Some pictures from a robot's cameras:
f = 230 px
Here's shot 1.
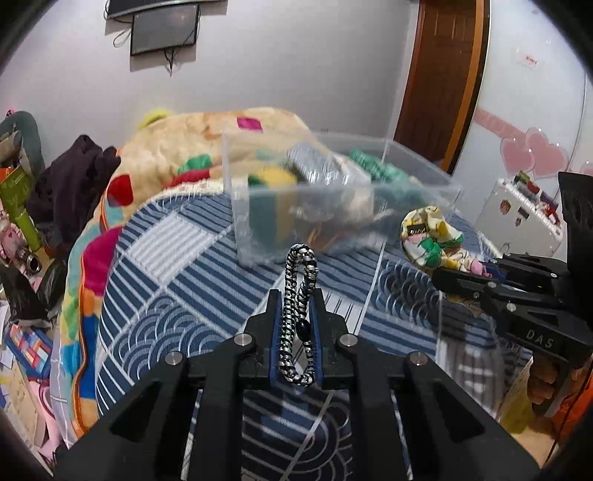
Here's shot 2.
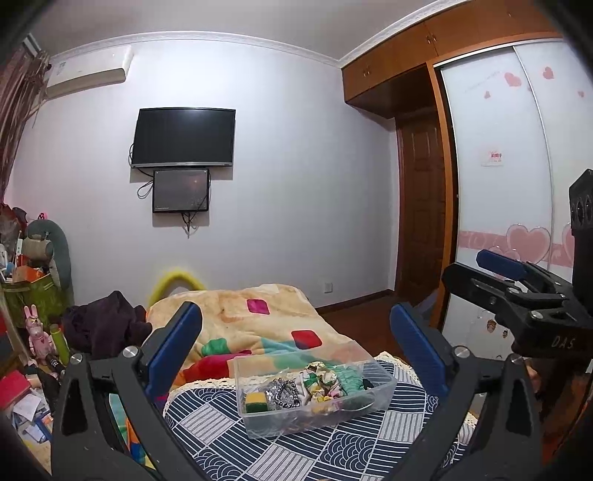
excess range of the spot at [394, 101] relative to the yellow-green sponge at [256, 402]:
146.7 centimetres.
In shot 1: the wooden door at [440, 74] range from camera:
129.0 centimetres.
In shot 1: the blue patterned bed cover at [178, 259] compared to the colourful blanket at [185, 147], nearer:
The blue patterned bed cover.
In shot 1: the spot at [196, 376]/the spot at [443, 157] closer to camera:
The spot at [196, 376].
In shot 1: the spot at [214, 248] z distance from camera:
19.8 centimetres.
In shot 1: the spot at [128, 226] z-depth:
21.6 centimetres.
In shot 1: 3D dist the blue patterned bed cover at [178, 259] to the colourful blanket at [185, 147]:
49.3 centimetres.
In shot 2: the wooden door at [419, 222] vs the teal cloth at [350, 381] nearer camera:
The teal cloth.
